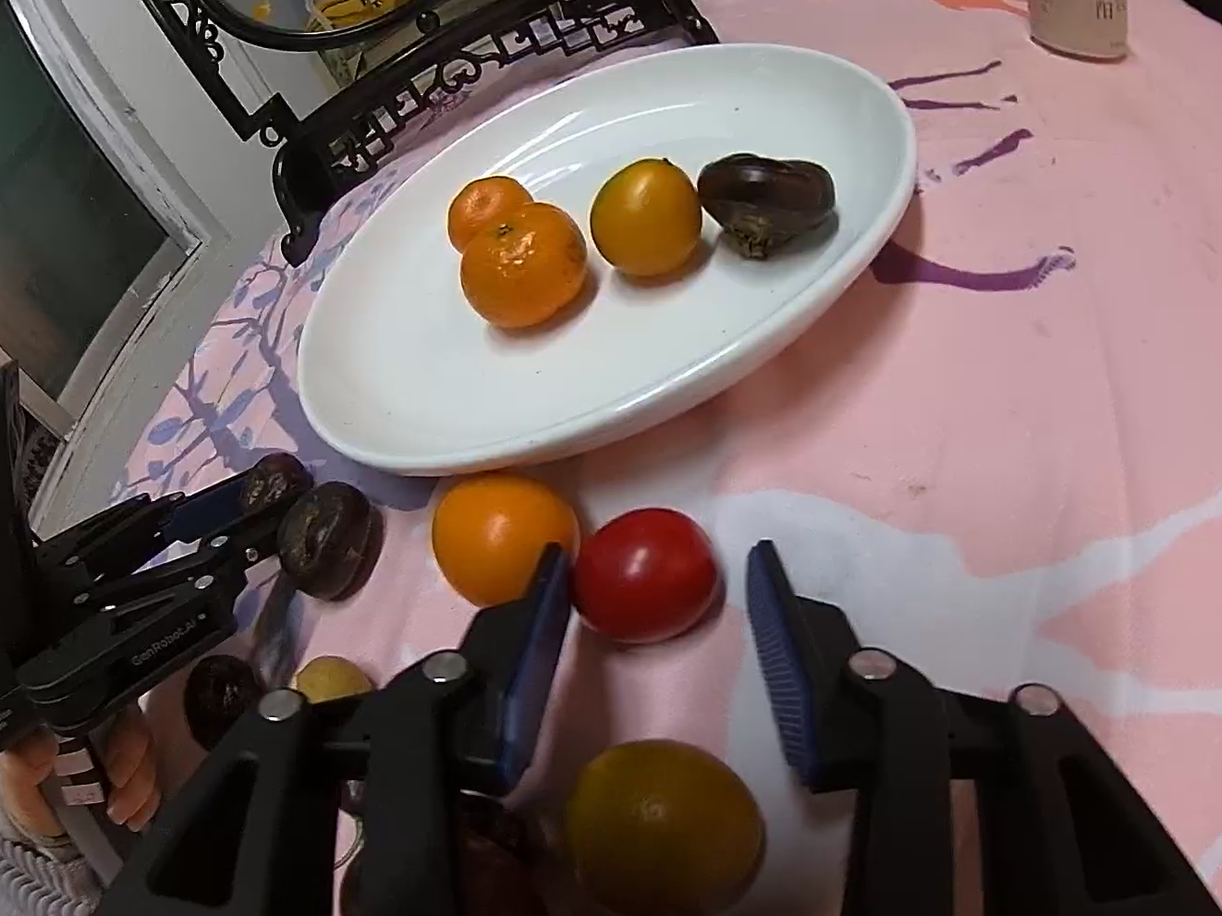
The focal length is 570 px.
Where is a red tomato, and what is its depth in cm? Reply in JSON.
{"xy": [644, 572], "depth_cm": 11.3}
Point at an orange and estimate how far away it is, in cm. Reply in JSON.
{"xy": [494, 527], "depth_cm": 12.5}
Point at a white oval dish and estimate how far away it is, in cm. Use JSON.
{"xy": [408, 381], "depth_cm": 20.6}
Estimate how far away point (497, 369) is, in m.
0.194
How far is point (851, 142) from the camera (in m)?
0.187
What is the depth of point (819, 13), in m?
0.330
